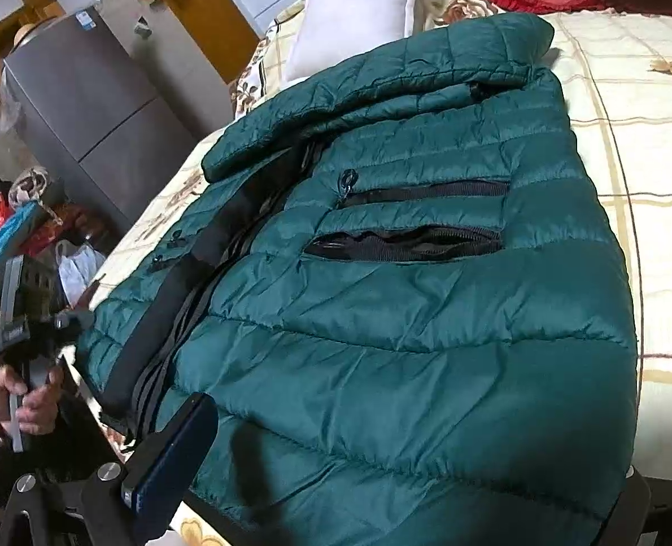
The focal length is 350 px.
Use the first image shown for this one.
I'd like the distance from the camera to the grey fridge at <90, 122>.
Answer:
About 1.133 m.
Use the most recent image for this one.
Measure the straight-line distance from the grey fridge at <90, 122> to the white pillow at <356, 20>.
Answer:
About 1.176 m.
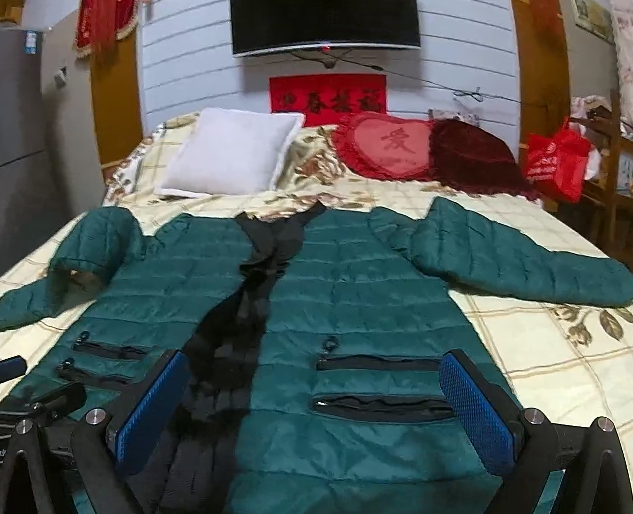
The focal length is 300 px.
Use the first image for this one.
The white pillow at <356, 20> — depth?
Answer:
About 0.745 m.
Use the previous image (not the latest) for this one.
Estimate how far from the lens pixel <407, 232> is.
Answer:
About 0.159 m.
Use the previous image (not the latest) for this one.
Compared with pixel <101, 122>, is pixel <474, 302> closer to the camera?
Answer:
Yes.
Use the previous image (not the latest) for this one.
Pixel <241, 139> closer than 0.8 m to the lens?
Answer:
Yes.
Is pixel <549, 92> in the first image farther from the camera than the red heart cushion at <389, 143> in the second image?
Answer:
No.
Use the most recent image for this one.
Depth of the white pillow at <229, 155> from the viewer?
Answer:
About 0.863 m.
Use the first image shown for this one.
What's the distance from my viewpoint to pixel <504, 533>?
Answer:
About 0.058 m.
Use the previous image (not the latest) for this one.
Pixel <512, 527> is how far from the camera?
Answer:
About 0.058 m.
